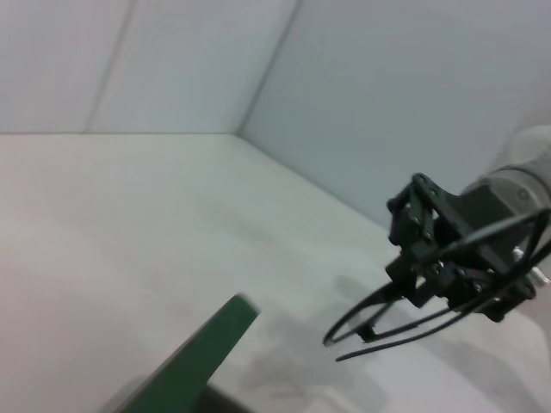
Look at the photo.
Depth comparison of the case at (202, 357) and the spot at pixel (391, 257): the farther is the spot at pixel (391, 257).
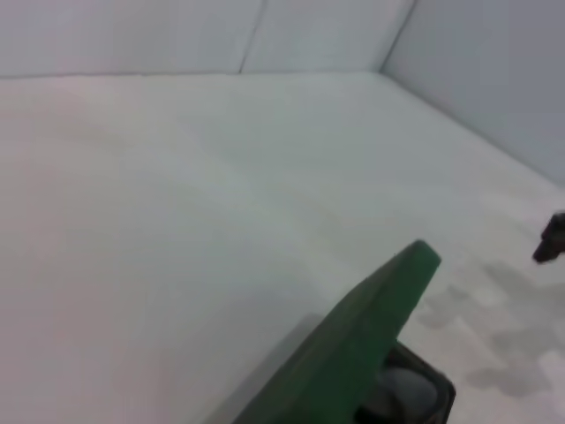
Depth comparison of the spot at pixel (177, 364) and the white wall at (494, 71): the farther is the white wall at (494, 71).
